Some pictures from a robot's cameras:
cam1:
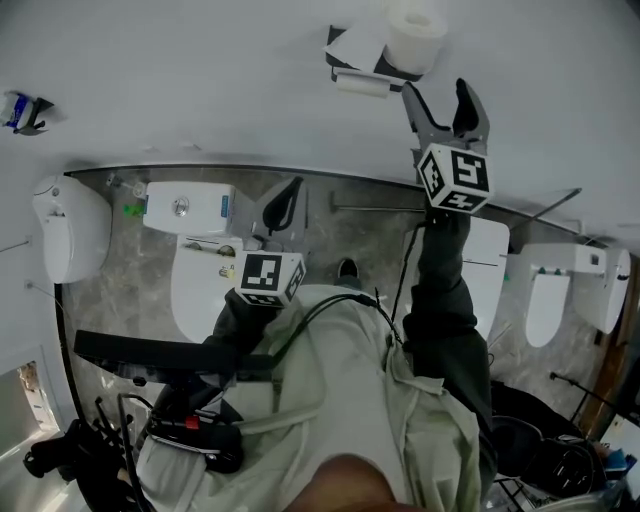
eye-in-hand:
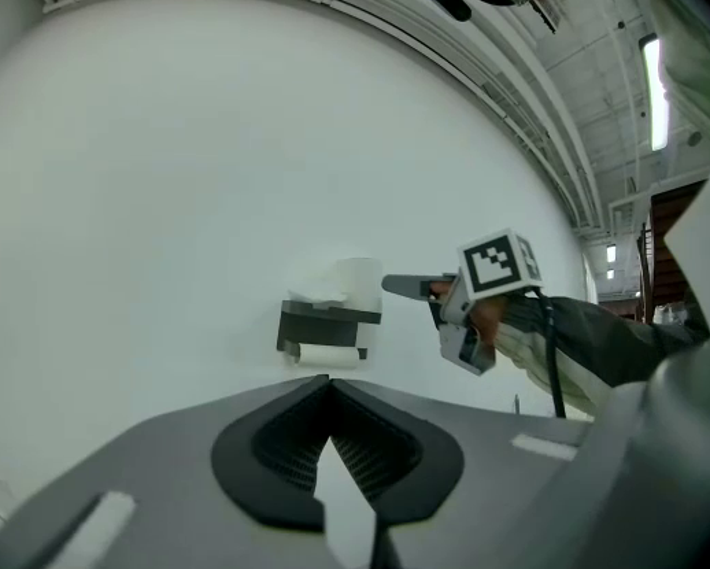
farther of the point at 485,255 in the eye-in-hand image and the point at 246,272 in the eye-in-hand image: point at 246,272 in the eye-in-hand image
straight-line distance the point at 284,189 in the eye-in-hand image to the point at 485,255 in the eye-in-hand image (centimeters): 39.2
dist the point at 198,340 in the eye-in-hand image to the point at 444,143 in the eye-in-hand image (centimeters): 91.5
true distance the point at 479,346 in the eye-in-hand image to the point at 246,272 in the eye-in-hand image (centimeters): 38.6
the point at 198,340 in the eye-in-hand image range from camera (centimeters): 30.1
